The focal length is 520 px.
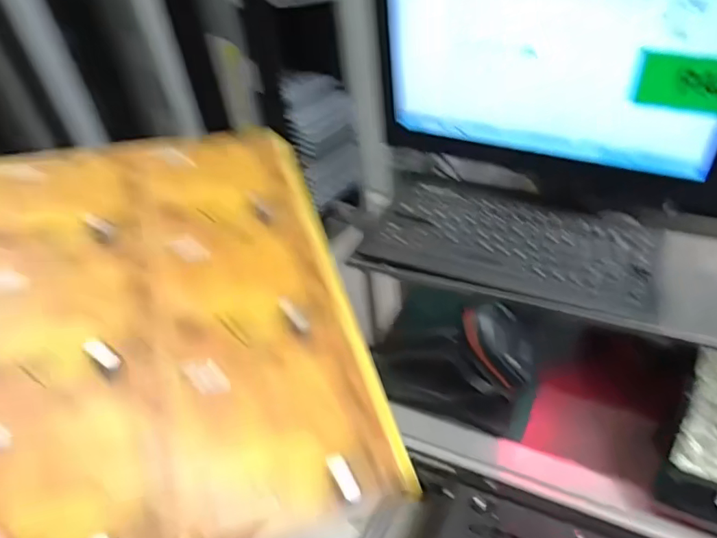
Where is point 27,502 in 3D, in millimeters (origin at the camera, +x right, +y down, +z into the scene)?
(-97, 71, 164)

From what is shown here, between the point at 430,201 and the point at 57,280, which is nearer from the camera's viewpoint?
the point at 57,280

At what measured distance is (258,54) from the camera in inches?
27.07

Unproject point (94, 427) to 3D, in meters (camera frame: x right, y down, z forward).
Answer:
(-0.086, 0.054, 0.183)

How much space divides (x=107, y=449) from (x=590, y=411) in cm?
49.7

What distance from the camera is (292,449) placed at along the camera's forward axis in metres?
0.180

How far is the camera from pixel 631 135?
45.9cm

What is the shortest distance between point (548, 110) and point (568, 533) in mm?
395

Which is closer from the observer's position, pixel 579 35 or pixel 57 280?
pixel 57 280

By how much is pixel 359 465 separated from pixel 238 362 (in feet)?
0.201

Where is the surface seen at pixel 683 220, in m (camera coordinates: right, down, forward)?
(0.395, -0.059, 0.587)

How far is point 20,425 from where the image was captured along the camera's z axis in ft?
0.602

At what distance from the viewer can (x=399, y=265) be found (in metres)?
0.529

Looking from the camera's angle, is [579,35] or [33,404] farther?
[579,35]

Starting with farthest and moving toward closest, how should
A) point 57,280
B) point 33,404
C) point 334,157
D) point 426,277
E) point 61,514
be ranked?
1. point 334,157
2. point 426,277
3. point 57,280
4. point 33,404
5. point 61,514

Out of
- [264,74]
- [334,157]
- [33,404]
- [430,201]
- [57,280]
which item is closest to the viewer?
[33,404]

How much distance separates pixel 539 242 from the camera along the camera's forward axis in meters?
0.521

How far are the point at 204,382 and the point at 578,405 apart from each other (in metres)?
0.472

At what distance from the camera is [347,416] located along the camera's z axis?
0.613 feet

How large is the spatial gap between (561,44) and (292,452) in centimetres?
42.6

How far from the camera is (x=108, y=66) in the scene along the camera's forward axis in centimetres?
79.2

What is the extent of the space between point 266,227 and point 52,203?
0.303 ft

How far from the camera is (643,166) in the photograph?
464mm
